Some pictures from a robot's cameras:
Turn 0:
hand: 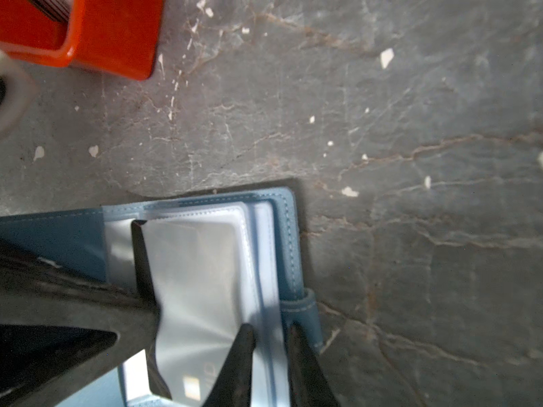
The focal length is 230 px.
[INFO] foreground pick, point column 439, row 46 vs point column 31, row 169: Point column 439, row 46
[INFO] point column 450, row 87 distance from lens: 7.8 cm
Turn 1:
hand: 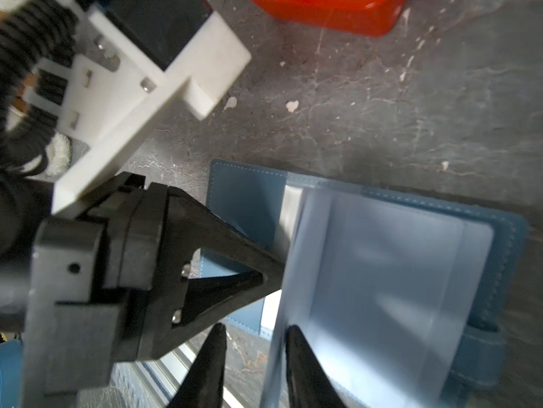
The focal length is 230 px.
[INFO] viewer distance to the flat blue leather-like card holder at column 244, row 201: 15.3 cm
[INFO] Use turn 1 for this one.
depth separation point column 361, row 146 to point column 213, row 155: 5.5 cm
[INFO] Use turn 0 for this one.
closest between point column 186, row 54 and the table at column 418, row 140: The table at column 418, row 140
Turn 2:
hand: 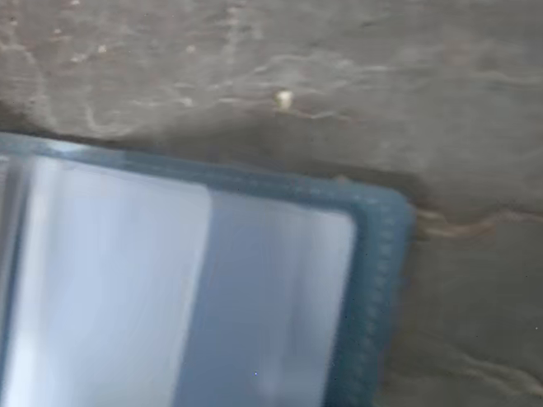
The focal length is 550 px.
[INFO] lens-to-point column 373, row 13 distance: 12.9 cm
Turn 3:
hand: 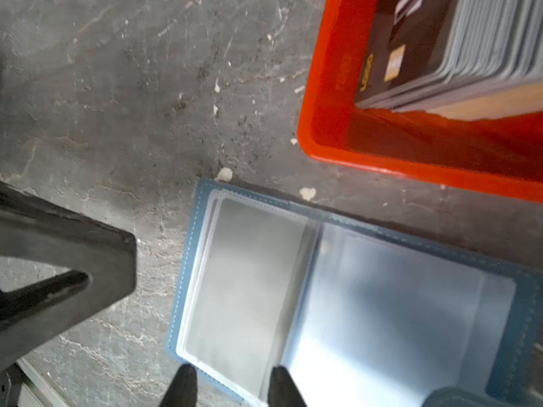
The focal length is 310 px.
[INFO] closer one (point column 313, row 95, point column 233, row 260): Point column 313, row 95
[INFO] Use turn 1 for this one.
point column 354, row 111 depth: 12.5 cm
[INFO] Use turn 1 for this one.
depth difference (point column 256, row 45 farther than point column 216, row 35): 7.0 cm
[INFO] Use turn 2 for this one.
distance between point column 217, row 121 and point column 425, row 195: 4.4 cm
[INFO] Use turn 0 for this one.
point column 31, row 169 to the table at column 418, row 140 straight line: 22.7 cm
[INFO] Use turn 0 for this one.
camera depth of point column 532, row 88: 7.2 cm
